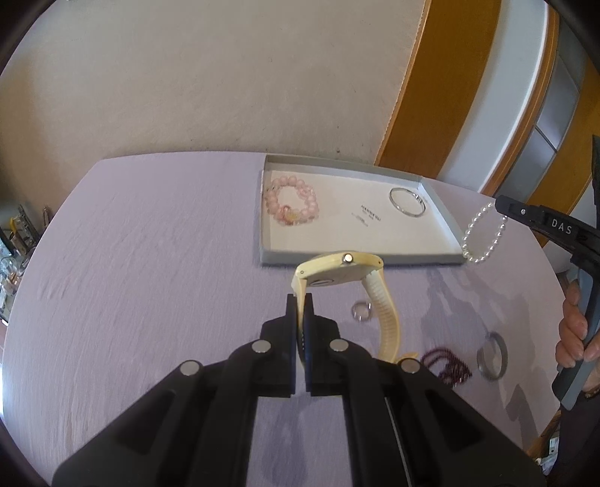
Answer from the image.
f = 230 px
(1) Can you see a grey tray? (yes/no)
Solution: yes
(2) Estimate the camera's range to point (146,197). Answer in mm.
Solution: Around 279 millimeters.
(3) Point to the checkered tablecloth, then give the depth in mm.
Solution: This image doesn't seem to have a checkered tablecloth in it.
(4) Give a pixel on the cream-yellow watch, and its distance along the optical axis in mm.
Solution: (339,267), 110 millimeters
